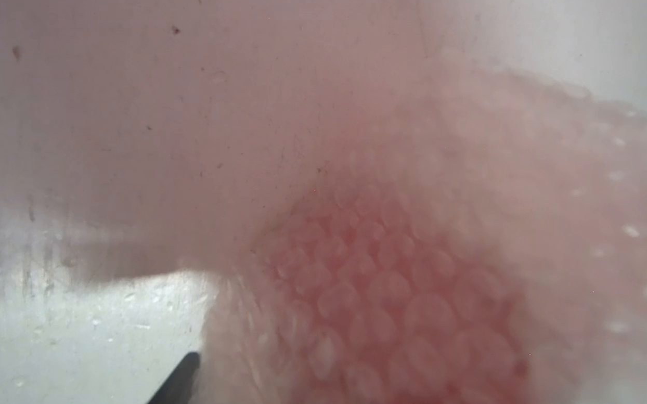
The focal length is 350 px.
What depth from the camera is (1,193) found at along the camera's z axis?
0.080 m

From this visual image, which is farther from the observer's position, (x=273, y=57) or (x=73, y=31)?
(x=273, y=57)

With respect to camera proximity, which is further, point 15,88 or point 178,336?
point 178,336

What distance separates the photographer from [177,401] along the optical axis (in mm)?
77

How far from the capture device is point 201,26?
3.40 inches

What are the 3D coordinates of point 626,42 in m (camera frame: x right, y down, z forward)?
(0.155, -0.077, 0.185)

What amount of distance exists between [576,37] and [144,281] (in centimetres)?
20.2

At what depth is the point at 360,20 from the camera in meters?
0.107

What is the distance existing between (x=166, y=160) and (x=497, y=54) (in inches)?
5.16

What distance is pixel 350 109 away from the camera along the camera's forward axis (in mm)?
118

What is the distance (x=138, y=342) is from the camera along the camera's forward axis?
114 millimetres

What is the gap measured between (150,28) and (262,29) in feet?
0.096

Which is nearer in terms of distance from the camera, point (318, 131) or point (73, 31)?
point (73, 31)

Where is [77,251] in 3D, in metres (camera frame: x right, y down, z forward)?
(-0.069, 0.013, 0.094)

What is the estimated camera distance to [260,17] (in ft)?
0.304

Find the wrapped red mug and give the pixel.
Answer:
[383,328]

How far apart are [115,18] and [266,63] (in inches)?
1.54

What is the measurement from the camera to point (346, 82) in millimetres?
113
